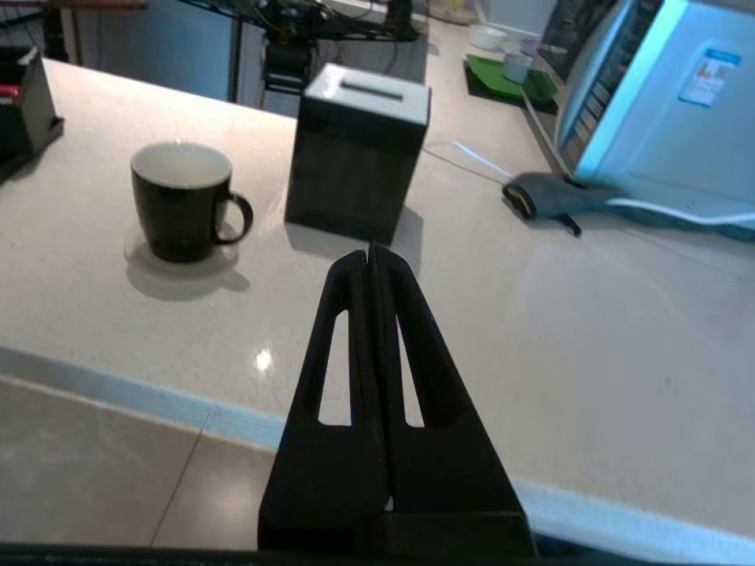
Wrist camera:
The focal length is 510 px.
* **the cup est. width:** 0.10 m
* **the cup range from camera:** 0.44 m
